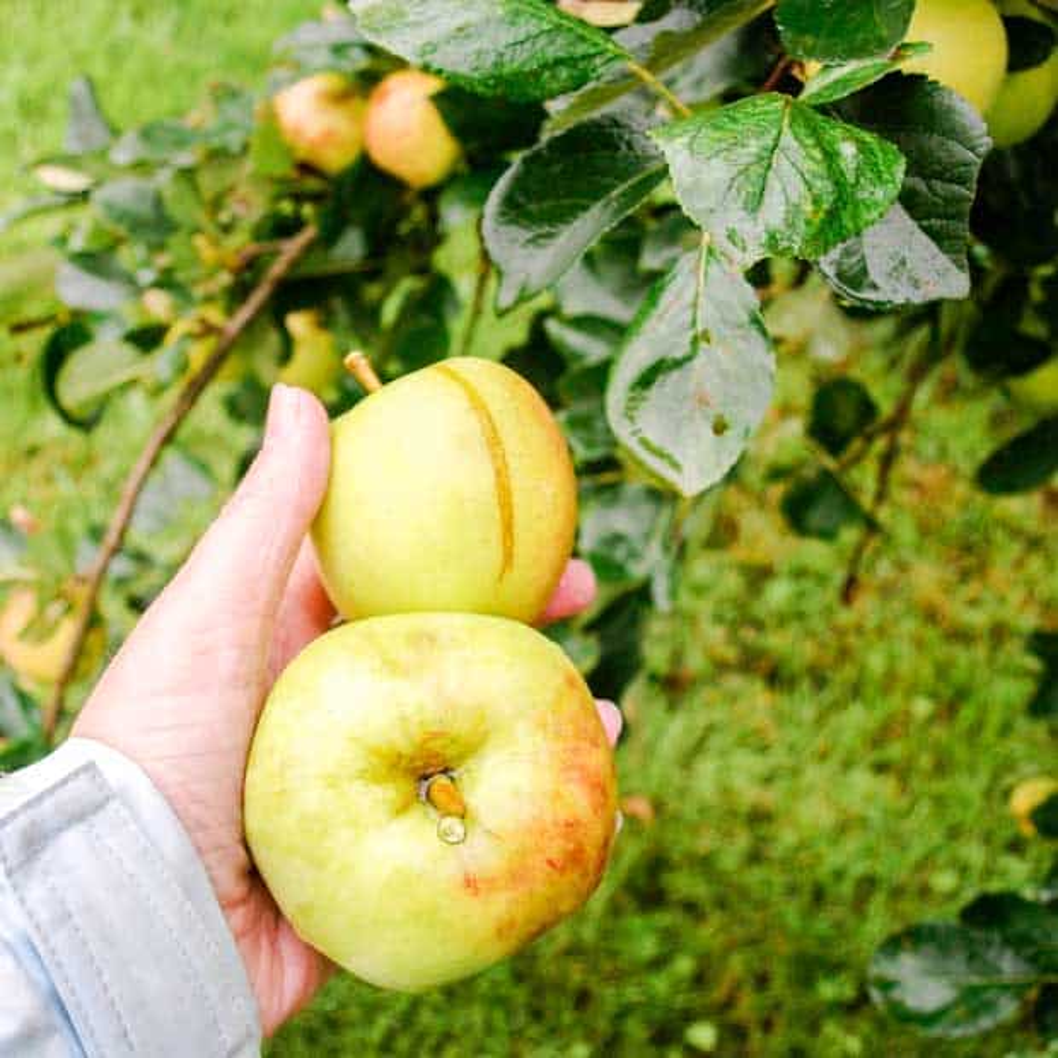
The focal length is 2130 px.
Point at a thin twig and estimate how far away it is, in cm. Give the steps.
Pixel: (154, 451)
Endpoints: (41, 727), (308, 226)
Size in the image = √((308 - 41)² + (727 - 226)²) = 568 px
Physical size ≈ 19.0 cm
Distance = focal length × physical size / size in the image = 2130 × 19.0 / 568 = 71.2 cm
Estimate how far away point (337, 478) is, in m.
0.576
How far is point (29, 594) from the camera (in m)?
0.763
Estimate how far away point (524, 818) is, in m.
0.519
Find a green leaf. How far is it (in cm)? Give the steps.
Pixel: (693, 374)
Endpoints: (673, 487), (714, 249)
Size in the image = √((714 - 673)² + (487 - 249)²) = 242 px
Physical size ≈ 5.6 cm
Distance = focal length × physical size / size in the image = 2130 × 5.6 / 242 = 49.3 cm
